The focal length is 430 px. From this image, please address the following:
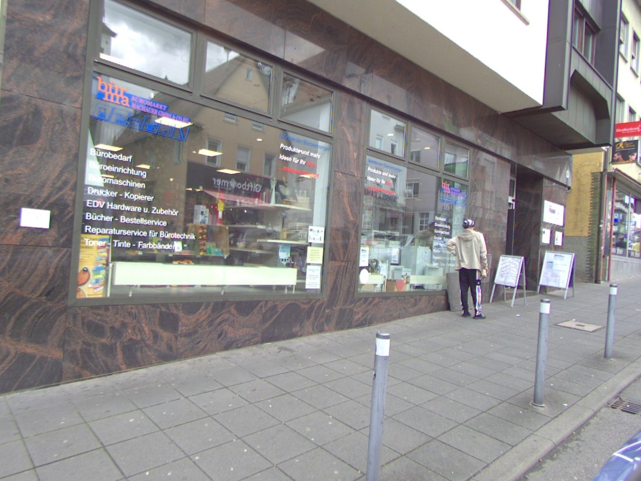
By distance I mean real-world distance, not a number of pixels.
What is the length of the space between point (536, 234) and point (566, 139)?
2.46 m

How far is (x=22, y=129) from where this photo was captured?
3.35 m

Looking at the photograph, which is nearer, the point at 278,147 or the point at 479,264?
the point at 479,264

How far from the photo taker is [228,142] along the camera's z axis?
978 cm

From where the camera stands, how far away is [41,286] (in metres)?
3.49

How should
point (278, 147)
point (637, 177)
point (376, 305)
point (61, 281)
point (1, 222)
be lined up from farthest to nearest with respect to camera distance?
point (637, 177), point (278, 147), point (376, 305), point (61, 281), point (1, 222)

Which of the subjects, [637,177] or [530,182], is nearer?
[530,182]

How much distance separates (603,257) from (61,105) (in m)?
16.1

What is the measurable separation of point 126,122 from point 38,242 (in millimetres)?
1331

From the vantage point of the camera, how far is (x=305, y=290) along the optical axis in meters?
6.21

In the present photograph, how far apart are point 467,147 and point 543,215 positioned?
3.95 meters

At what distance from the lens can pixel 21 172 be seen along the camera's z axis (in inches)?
133

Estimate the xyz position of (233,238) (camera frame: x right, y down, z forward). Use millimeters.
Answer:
(-1459, -26, 7144)

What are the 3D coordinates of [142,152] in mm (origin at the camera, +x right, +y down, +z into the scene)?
(-2782, -1320, 6550)

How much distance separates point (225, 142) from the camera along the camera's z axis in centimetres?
976

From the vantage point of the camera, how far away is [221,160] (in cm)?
1195

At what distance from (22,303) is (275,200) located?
13.2 ft

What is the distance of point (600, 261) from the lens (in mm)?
15017

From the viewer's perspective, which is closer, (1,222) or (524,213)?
(1,222)

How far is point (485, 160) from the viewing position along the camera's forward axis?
915cm

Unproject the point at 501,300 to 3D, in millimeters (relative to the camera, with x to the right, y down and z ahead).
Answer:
(3854, 1231, 9751)

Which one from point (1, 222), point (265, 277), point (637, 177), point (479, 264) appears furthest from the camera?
point (637, 177)

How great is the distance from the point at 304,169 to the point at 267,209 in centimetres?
135
